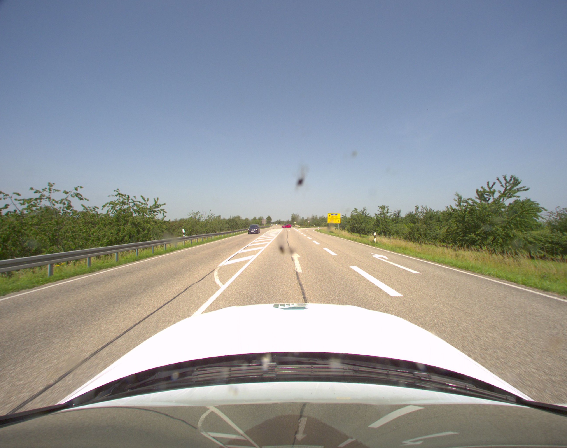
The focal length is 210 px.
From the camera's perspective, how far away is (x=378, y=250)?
44.9ft

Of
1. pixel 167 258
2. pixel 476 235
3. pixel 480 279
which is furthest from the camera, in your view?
pixel 476 235

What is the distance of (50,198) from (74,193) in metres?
2.15

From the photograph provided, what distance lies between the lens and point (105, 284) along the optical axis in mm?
5869

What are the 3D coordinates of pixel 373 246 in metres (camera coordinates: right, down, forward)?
(6.45, 1.75, 15.98)

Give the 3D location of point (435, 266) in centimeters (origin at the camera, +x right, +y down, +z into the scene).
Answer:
(573, 166, 823)

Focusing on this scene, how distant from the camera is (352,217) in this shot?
48.1m

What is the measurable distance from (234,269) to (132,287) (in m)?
2.92

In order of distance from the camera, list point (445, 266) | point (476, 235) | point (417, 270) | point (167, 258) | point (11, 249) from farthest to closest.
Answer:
point (476, 235)
point (11, 249)
point (167, 258)
point (445, 266)
point (417, 270)

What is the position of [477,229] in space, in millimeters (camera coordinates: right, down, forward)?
(19275, 645, 21507)

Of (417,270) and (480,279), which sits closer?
(480,279)

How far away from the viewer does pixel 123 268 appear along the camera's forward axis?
8.41 m

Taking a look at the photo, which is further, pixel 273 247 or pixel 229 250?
pixel 273 247

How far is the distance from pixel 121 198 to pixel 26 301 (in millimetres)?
21025

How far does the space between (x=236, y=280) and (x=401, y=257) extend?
8.40m

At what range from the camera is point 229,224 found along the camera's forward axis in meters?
57.0

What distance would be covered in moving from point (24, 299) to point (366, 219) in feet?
154

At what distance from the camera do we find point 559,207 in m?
37.0

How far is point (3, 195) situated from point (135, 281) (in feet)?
45.6

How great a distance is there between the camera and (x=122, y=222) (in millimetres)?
20773

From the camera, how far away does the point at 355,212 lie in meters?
47.4

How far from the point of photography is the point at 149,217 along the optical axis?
73.5ft

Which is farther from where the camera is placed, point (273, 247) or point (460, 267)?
point (273, 247)
